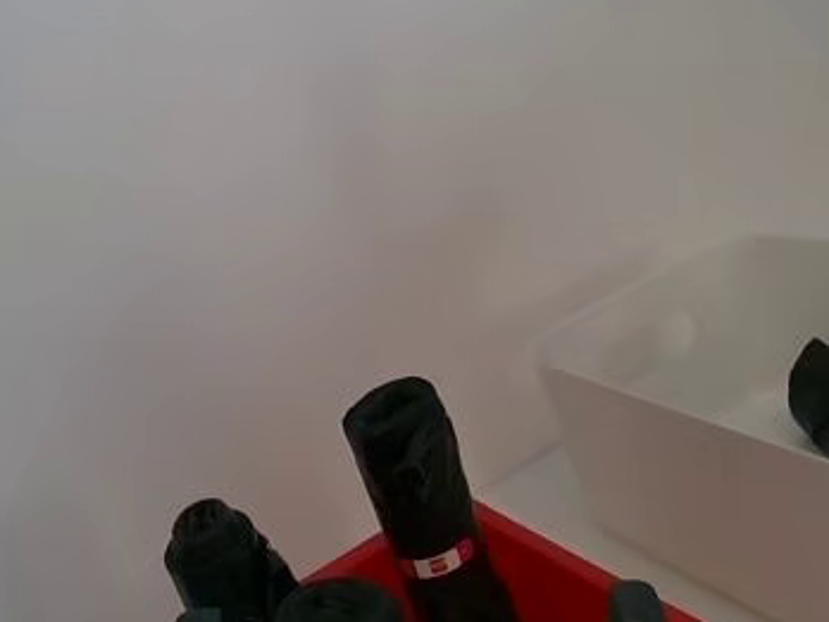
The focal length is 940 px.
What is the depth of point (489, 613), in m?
0.43
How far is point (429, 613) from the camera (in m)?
0.43
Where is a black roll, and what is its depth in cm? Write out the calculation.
Pixel: (399, 427)
Opposite edges: (395, 557), (477, 525)
Apparent span = sqrt((477 - 395)^2 + (557 - 525)^2) = 88 px
Actual span: about 3.9 cm
Distance from the camera = focal length * actual span / apparent span = 940 * 3.9 / 88 = 41.7 cm
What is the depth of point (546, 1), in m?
0.59
